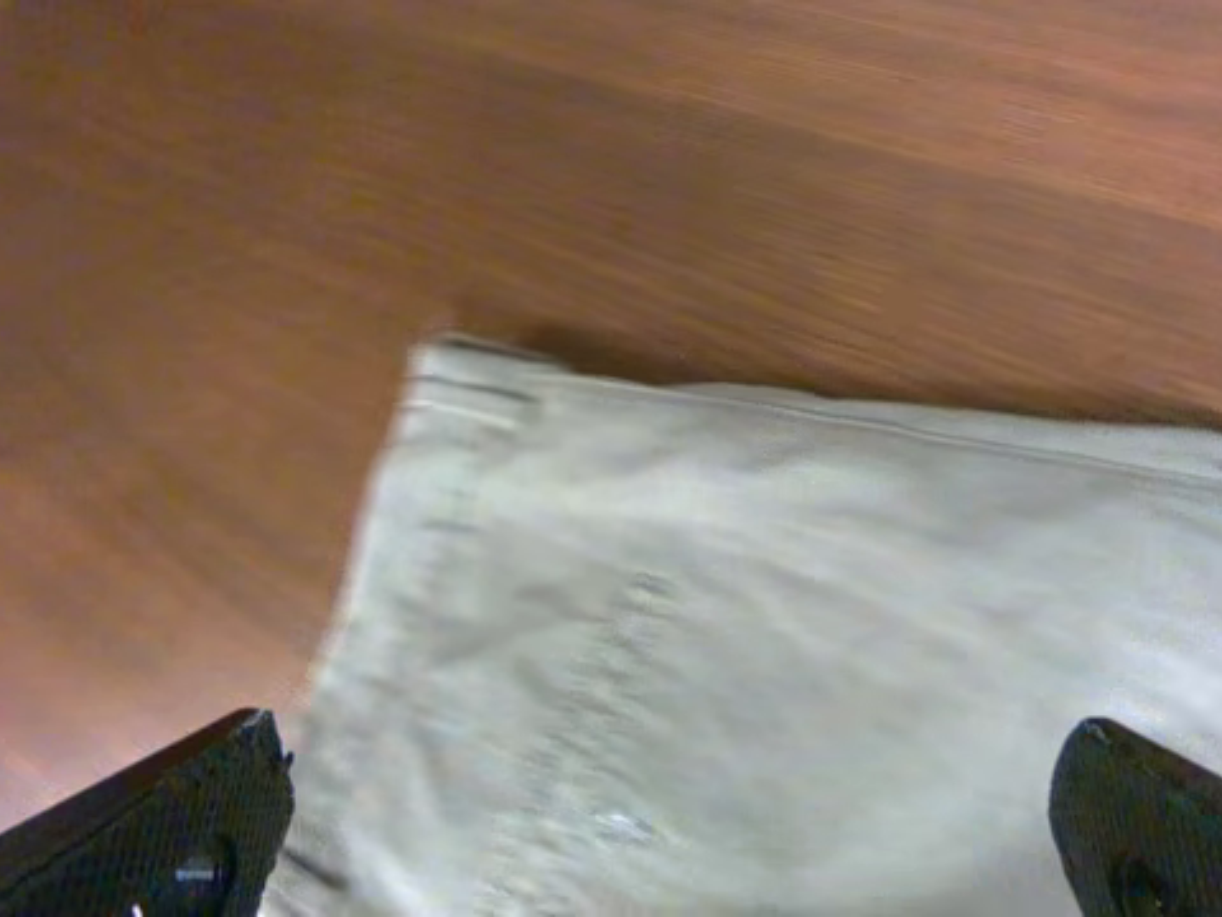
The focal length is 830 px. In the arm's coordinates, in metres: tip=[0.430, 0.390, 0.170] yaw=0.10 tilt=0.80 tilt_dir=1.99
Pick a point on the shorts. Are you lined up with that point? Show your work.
Shorts: pixel (882, 640)
Going straight down, the gripper lands at: (845, 744)
Offset right in the picture ≈ 0.013 m
Offset up in the picture ≈ 0.032 m
Picture right, in the arm's axes = (cos(yaw), sin(yaw)) = (cos(0.10), sin(0.10)) = (0.995, 0.100)
Picture up, in the arm's axes = (-sin(yaw), cos(yaw)) = (-0.100, 0.995)
Move = offset right * picture right + offset up * picture up = 0.013 * (0.995, 0.100) + 0.032 * (-0.100, 0.995) = (0.010, 0.033) m
New position = tip + move = (0.430, 0.390) + (0.010, 0.033) = (0.440, 0.423) m
Length of the move = sqrt(0.010^2 + 0.033^2) = 0.034 m
Lined up (within 0.02 m)? 0.034 >= 0.02, so no
